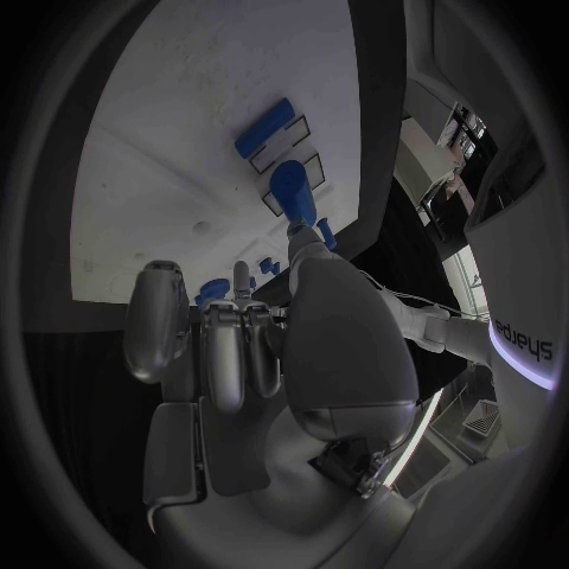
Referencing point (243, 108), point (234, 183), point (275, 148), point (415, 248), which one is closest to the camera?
point (243, 108)

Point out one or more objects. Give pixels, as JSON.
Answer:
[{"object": "blue cylinder", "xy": [291, 191]}]

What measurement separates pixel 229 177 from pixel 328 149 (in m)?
0.107

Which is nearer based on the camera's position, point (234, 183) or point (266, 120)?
point (266, 120)

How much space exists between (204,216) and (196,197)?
1.9cm

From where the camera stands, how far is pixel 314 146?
138 millimetres

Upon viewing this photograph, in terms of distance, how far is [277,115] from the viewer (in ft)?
0.308

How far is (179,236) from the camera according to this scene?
13.8cm

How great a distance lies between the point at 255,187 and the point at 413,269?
1.407 metres

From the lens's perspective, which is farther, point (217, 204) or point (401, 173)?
point (401, 173)

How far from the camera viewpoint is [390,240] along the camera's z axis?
3.662 ft

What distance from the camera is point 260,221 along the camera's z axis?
199 mm

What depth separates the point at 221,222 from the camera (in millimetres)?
162

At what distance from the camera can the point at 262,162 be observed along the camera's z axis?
0.122 m

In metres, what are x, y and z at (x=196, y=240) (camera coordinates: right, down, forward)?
(-0.092, -0.038, 0.157)

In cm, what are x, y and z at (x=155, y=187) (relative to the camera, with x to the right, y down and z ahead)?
(-9.5, -5.8, 9.0)

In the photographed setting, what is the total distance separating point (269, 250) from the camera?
0.871 feet

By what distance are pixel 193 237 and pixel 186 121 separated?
3.77 inches
